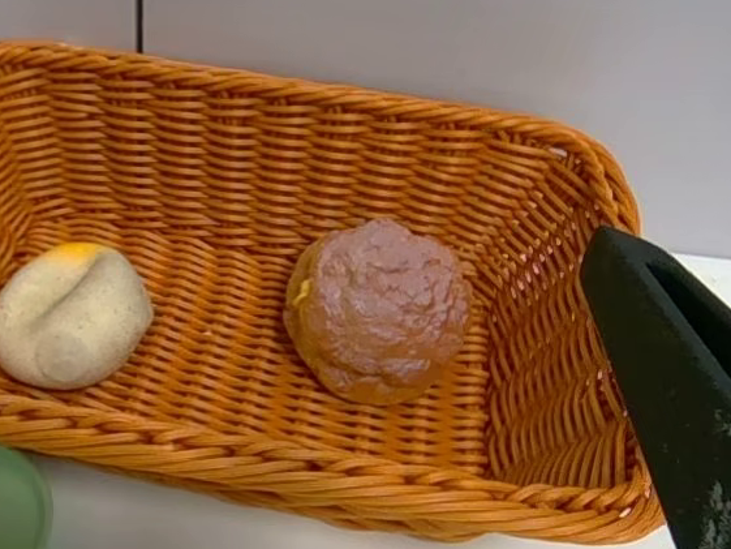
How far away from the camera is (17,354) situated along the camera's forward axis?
0.314 m

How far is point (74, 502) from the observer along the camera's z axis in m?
0.329

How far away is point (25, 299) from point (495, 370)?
20.3 centimetres

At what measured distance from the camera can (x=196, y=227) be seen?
40.9cm

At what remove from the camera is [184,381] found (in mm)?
357

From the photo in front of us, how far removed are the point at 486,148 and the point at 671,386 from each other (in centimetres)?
29.0

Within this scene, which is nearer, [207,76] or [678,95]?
[207,76]

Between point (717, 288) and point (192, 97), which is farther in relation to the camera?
point (717, 288)

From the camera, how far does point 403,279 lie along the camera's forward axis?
13.22 inches

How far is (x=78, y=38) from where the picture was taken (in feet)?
1.220

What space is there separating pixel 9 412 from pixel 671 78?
314mm

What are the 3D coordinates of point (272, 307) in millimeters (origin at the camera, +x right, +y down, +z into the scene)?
(-44, 15, 393)

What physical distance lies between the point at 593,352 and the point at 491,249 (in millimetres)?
88

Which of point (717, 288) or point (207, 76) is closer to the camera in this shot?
point (207, 76)

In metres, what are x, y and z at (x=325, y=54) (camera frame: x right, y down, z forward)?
(-0.020, -0.098, 0.385)

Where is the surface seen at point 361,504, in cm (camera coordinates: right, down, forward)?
(-0.2, 6.9, 26.0)

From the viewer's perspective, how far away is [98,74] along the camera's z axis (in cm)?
36.6

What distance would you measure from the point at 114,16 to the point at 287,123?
9.1 cm

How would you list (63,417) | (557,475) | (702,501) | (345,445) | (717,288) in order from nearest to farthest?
(702,501) < (63,417) < (557,475) < (345,445) < (717,288)

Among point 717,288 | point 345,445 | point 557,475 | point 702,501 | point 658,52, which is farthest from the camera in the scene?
point 717,288

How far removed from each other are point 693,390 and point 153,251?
33.2 cm

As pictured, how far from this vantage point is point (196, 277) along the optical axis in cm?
39.6

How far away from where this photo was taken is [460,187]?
0.397 meters
